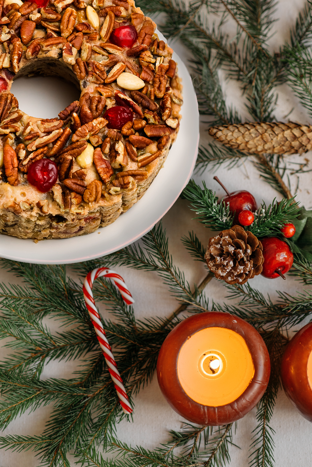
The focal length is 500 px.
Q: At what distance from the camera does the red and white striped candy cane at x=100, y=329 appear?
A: Looking through the camera, the red and white striped candy cane at x=100, y=329 is about 0.434 meters away.
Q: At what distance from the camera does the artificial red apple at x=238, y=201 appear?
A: Looking through the camera, the artificial red apple at x=238, y=201 is about 0.442 meters away.
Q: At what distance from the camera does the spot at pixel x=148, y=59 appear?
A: Looking through the camera, the spot at pixel x=148, y=59 is about 0.414 meters away.
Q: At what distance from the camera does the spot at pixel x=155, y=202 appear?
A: Looking through the camera, the spot at pixel x=155, y=202 is about 0.440 meters away.
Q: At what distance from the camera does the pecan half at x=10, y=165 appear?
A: Looking through the camera, the pecan half at x=10, y=165 is about 0.383 meters away.
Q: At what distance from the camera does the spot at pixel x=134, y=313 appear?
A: Looking through the camera, the spot at pixel x=134, y=313 is about 0.481 meters away.
